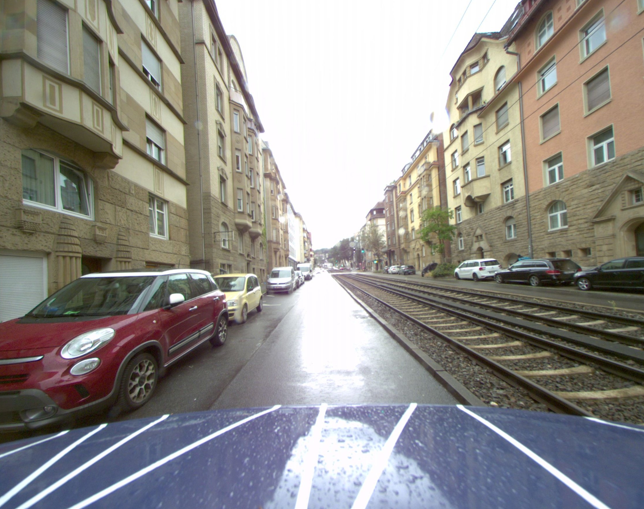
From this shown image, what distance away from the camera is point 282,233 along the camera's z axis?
4458 centimetres

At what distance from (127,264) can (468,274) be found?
71.4ft

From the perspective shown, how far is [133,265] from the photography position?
9.57 meters

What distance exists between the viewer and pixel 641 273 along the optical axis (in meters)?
9.57

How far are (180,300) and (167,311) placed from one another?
2.46ft

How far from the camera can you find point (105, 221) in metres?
8.50

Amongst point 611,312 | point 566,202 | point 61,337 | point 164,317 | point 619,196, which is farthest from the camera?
point 566,202

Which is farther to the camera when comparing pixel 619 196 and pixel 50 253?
pixel 619 196

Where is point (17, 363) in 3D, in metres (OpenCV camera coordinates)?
(-2.78, 1.00, 2.38)

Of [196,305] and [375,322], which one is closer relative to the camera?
[196,305]

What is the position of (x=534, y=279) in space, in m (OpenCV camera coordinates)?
(11.66, 1.38, 14.33)

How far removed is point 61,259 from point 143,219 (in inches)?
151

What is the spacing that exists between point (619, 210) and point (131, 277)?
2361 centimetres

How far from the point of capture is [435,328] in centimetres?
712

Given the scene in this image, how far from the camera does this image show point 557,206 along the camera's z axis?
19.0 m

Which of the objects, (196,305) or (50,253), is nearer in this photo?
(196,305)

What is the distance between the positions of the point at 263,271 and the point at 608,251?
1064 inches

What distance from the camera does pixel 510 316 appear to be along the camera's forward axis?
746 centimetres

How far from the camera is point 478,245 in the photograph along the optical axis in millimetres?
27299

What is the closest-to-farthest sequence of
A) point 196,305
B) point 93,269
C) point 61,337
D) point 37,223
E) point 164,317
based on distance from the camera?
point 61,337, point 164,317, point 196,305, point 37,223, point 93,269

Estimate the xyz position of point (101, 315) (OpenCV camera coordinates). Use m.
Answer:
(-3.74, 1.04, 4.47)

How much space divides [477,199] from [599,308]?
67.2 ft

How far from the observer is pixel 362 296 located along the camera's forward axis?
15.1 meters
